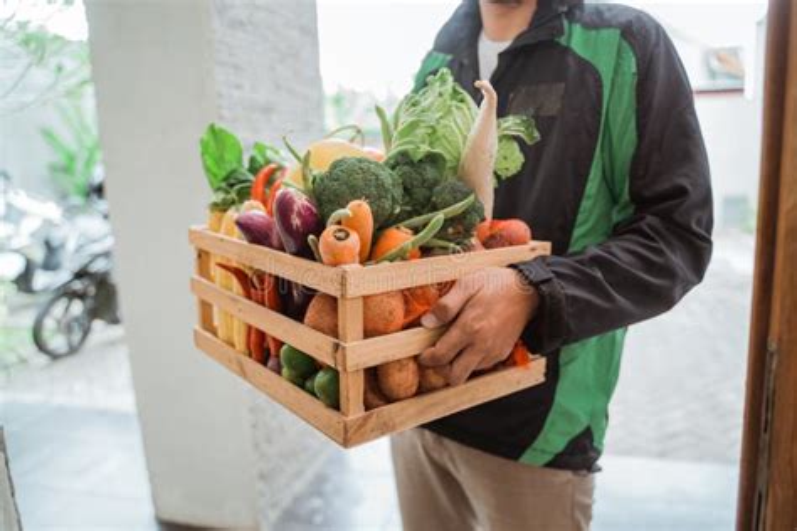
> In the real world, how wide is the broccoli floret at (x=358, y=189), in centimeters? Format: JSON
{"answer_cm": 11.3}
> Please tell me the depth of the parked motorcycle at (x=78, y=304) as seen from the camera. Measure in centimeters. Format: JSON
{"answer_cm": 466.0}
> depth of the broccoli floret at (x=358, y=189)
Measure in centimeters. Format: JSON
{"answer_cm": 108.0}
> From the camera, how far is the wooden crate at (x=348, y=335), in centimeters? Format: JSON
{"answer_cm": 105.0}
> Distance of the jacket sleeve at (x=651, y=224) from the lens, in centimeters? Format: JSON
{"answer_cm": 130.4}
